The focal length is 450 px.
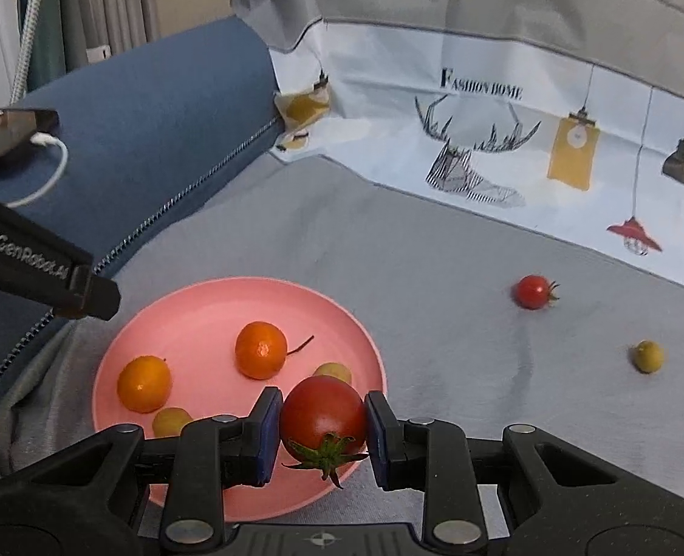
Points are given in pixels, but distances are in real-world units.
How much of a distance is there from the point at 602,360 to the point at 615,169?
13.00 inches

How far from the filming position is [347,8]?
567 mm

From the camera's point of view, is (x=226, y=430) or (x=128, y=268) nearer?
(x=226, y=430)

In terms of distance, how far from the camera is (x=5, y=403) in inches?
9.67

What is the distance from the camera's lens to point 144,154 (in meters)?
0.380

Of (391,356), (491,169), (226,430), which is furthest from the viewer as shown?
(491,169)

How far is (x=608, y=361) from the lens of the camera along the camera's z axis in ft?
1.126

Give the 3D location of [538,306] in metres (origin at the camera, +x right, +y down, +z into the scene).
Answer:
(0.180, 0.025, 0.389)

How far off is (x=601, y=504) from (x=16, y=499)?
9.4cm

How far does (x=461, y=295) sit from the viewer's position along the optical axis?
402 mm

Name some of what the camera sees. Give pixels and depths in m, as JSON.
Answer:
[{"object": "blue cushion", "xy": [159, 112], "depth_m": 0.397}, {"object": "green fruit", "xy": [648, 356], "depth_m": 0.326}, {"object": "printed cloth wall", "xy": [542, 142], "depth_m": 0.565}, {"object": "pink plate", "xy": [208, 306], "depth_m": 0.353}, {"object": "small red tomato", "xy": [533, 291], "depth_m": 0.387}]

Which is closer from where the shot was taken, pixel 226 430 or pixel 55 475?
pixel 55 475

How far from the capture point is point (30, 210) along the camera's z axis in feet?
0.878

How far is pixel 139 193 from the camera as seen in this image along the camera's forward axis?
385mm

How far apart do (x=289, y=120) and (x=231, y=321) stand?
0.380m

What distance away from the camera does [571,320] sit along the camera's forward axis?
0.380 metres

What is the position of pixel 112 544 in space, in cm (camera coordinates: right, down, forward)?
(-3.1, 3.6, 4.8)

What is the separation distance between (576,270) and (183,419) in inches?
15.59
